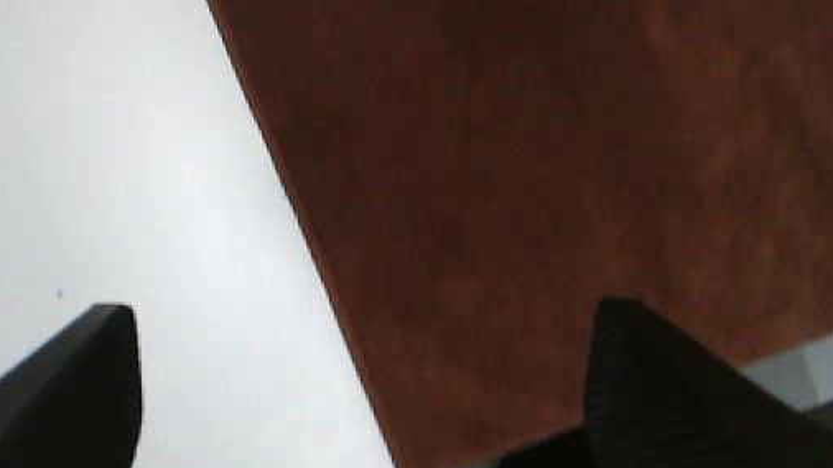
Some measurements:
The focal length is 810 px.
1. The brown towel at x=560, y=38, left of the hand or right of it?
Right for the brown towel at x=560, y=38.
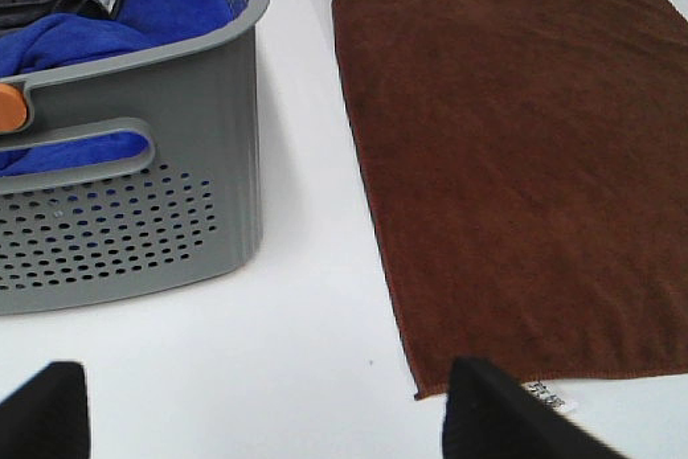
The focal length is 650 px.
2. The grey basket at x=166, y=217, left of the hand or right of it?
Left for the grey basket at x=166, y=217.
